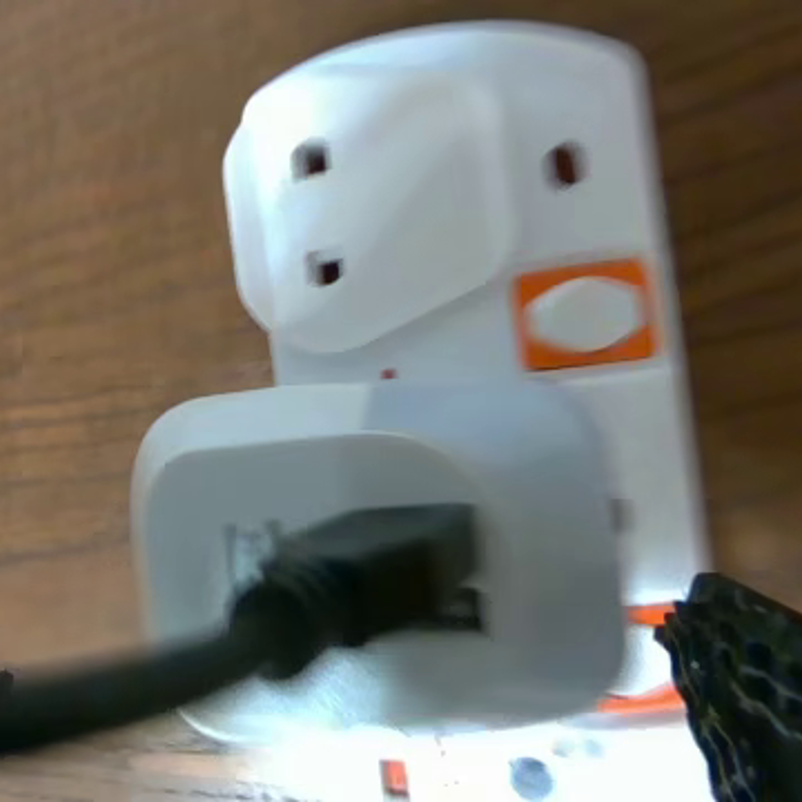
the white plug @ column 266, row 460 lateral position vs fingertips: 0.4 cm left
wrist image vertical delta from the gripper axis to the white plug @ column 266, row 460: 2.5 cm up
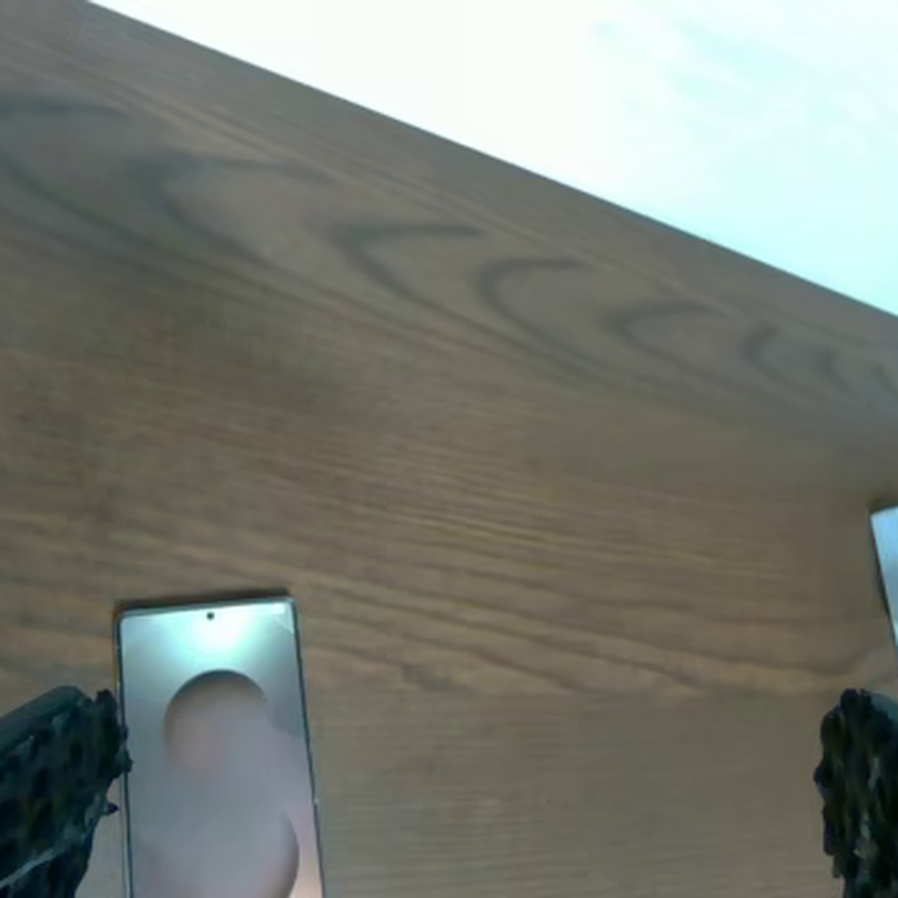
the phone lateral position vs fingertips: 10.4 cm left
wrist image vertical delta from the gripper axis to the phone: 20.1 cm down
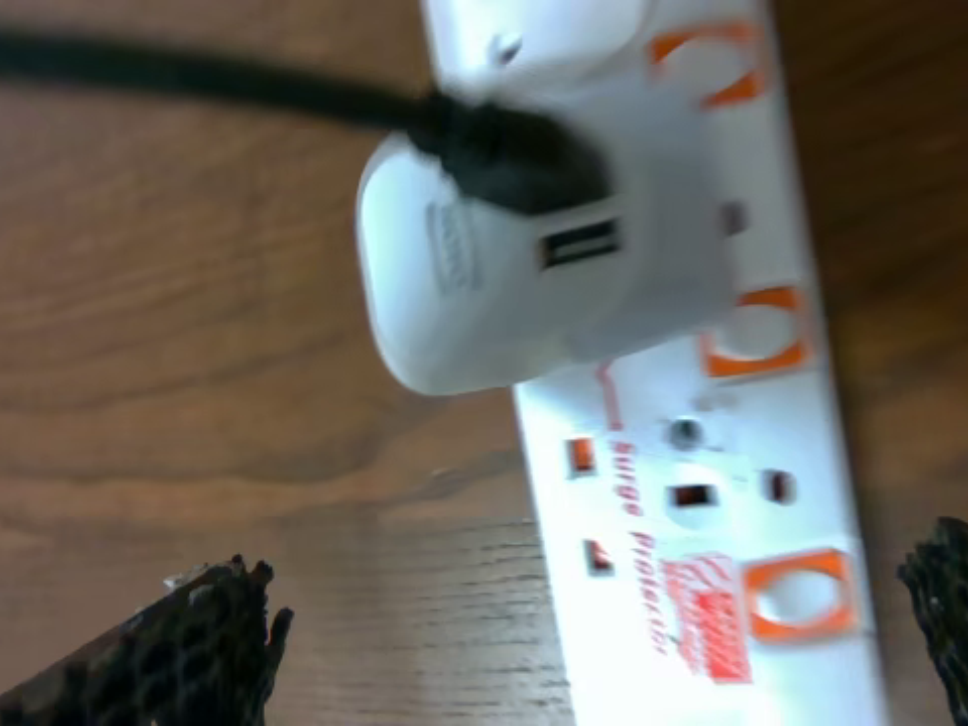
the white plug @ column 511, row 295 lateral position vs fingertips: 0.9 cm left
wrist image vertical delta from the gripper axis to the white plug @ column 511, row 295: 3.6 cm up
